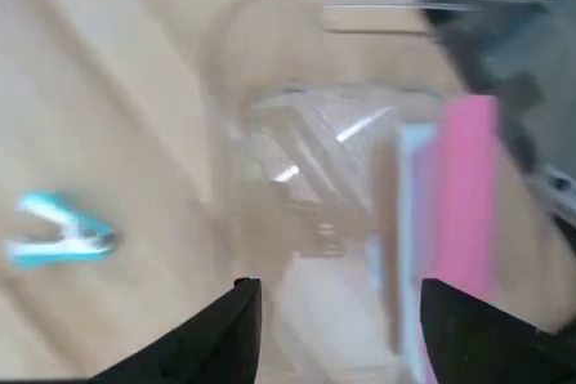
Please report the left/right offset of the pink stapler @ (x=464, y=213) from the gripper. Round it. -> Right 0.07 meters
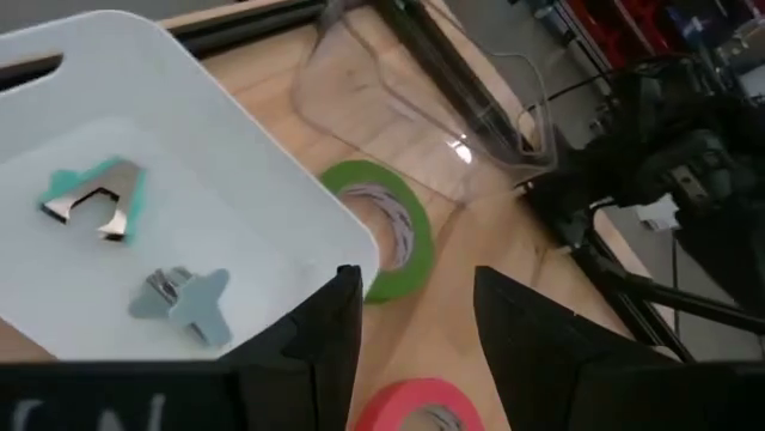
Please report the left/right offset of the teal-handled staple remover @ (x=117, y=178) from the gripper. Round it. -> Left 0.17 meters
